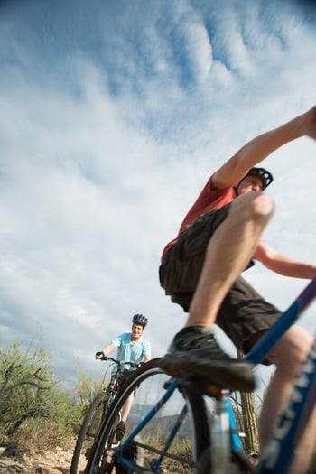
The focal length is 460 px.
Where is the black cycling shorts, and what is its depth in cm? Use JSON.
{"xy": [240, 296], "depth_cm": 175.6}
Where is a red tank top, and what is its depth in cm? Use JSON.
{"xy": [203, 208], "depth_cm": 185.9}
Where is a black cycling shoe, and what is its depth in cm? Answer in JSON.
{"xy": [207, 360], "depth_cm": 124.0}
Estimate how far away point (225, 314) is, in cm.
176.7
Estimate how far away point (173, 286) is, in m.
1.84
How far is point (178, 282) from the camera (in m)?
1.81
